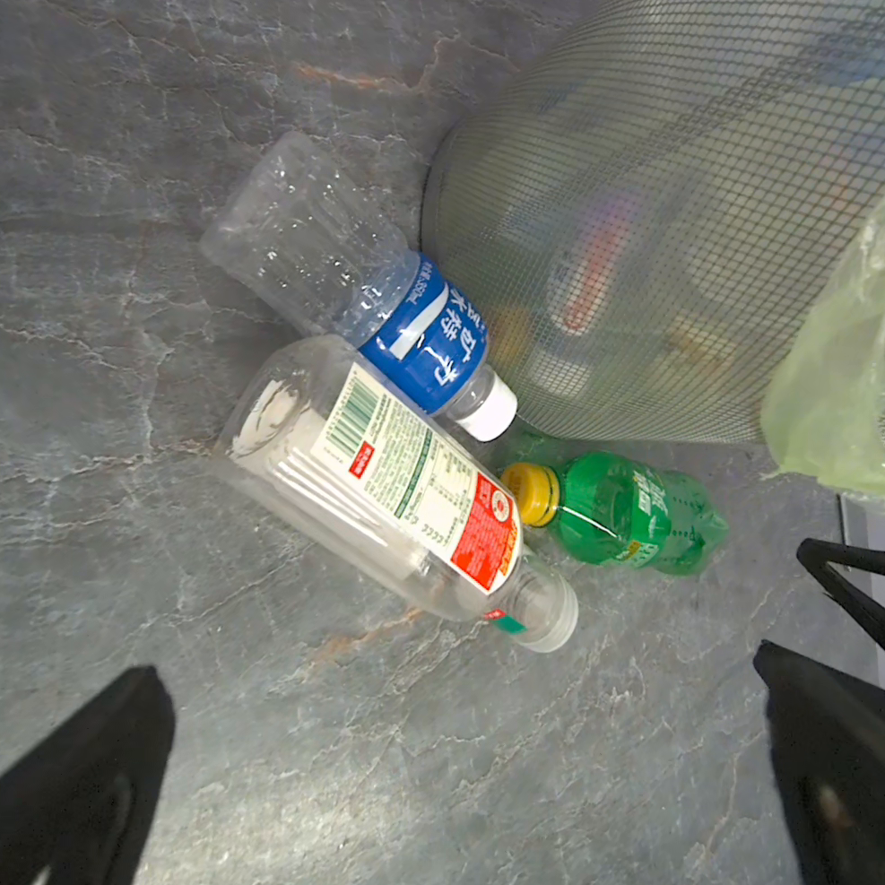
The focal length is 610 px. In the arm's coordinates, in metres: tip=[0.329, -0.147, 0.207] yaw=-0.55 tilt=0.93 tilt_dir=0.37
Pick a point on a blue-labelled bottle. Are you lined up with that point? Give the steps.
Blue-labelled bottle: at (424, 324)
Where the gripper would land if lowered straight down: (152, 585)
Gap right in the picture ≈ 0.081 m
Gap up in the picture ≈ 0.099 m
Picture right, in the arm's axes = (cos(yaw), sin(yaw)) = (cos(-0.55), sin(-0.55)) = (0.853, -0.523)
Picture up, in the arm's axes = (-sin(yaw), cos(yaw)) = (0.523, 0.853)
Move = gap right × picture right + gap up × picture up = 0.081 × (0.853, -0.523) + 0.099 × (0.523, 0.853) = (0.121, 0.042) m
Target = tip + move = (0.329, -0.147) + (0.121, 0.042) = (0.450, -0.105) m
Length of the move = √(0.121² + 0.042²) = 0.128 m
Lined up (within 0.02 m)? 0.128 ≥ 0.02, so no
